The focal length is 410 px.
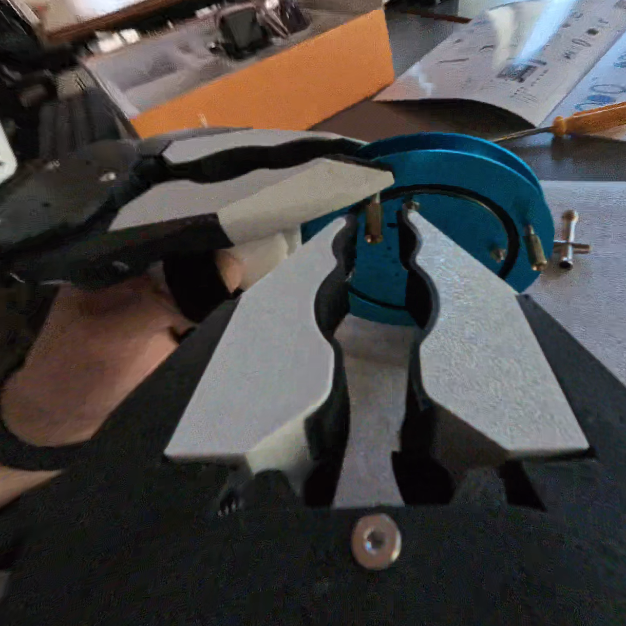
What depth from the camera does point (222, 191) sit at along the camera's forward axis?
6.06 inches

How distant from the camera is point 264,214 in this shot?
0.485ft

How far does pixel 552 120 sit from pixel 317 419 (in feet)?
1.23

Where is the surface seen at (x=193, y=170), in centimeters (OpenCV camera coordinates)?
(-4.9, -6.2, 18.0)

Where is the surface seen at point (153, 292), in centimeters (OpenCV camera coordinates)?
(-6.2, -1.1, 18.2)

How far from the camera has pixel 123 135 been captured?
60.6 cm

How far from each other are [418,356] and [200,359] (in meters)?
0.04

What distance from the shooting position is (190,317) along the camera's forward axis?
7.03 inches

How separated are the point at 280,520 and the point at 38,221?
156mm

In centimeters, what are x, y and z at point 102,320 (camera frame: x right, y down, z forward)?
(-8.5, 0.0, 19.3)

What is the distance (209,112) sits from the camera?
1.283 ft

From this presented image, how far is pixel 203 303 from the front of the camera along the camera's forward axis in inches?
6.89

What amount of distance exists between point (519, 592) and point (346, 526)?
0.82 inches

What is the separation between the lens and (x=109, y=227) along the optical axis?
0.16 meters

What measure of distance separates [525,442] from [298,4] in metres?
0.67

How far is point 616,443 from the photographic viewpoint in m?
0.06

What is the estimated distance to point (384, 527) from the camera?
56mm
